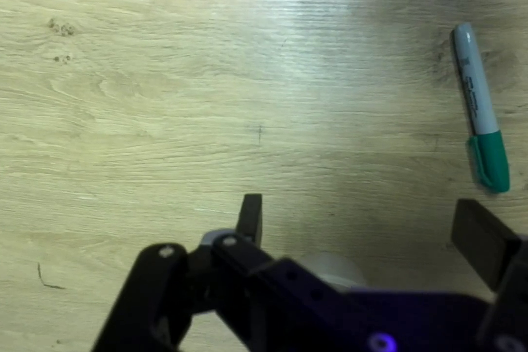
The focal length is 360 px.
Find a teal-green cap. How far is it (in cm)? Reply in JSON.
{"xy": [486, 143], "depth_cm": 28.0}
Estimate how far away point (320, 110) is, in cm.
30.7
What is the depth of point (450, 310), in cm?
8.9
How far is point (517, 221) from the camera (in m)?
0.308
